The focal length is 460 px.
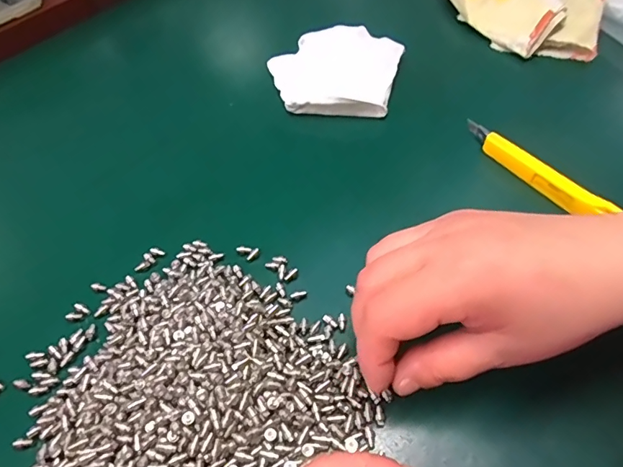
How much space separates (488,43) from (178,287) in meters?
0.359

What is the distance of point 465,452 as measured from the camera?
23.5 centimetres

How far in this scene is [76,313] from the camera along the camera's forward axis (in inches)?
11.22

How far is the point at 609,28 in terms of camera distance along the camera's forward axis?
42.9 cm

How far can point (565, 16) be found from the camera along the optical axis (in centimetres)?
40.8

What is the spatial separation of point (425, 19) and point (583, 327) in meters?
0.420

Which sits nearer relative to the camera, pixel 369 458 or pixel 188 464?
pixel 369 458

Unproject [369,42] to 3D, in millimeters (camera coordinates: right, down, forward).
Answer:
(51, -169, 410)

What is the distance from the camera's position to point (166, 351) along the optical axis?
0.259 m

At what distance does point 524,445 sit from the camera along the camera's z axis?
0.776 ft

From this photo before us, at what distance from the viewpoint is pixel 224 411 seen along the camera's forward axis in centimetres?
23.6

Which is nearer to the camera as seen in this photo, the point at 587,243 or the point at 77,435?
the point at 587,243

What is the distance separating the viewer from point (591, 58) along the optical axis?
408mm

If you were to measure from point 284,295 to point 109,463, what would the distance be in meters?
0.128

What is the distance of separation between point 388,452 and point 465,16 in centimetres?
39.7

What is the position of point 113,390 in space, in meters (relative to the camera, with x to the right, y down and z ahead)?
(-0.107, 0.085, 0.248)

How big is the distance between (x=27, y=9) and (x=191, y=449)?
0.458 m

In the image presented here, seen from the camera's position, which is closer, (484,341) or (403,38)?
(484,341)

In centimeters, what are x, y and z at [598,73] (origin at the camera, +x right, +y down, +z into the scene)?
(25.4, -14.2, 41.3)

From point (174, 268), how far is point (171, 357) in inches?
2.62

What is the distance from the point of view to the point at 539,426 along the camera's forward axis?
0.241 meters

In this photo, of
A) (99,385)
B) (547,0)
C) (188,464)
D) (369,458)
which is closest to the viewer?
(369,458)

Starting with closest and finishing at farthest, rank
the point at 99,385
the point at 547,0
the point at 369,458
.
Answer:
the point at 369,458 → the point at 99,385 → the point at 547,0
